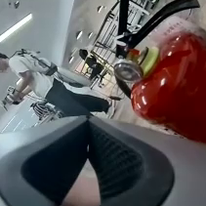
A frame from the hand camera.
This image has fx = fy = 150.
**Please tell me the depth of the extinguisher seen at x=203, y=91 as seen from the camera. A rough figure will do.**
14 cm.

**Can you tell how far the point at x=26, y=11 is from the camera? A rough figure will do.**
361 cm.

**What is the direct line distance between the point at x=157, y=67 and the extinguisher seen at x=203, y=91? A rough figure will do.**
5 cm.

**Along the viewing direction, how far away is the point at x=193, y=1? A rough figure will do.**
10 cm.

